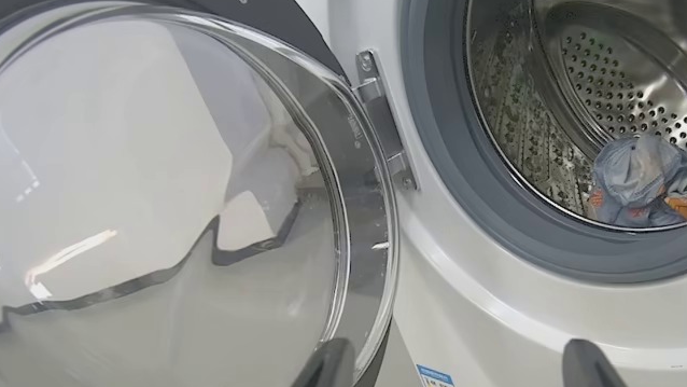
**Please tell me whether the point at column 654, row 285 or the point at column 356, row 40 is farther from the camera. Return JSON.**
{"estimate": "point at column 356, row 40"}

**Tell me how far into the scene the point at column 434, row 97 sits, measured from the camera. Report lengths in centimetres. Return JSON.**
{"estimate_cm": 46.6}

**Which lies at the greater depth: the point at column 528, row 147 or the point at column 434, row 70? Return JSON.**
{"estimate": "point at column 528, row 147"}

**Would you say the point at column 501, row 311 is behind the point at column 586, row 30, depth-wise, from the camera's view? Return JSON.**
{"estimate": false}

**how far is it the point at column 654, row 285 to the point at column 356, row 40
Report lengths in centimetres. Return JSON.**
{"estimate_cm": 33.0}

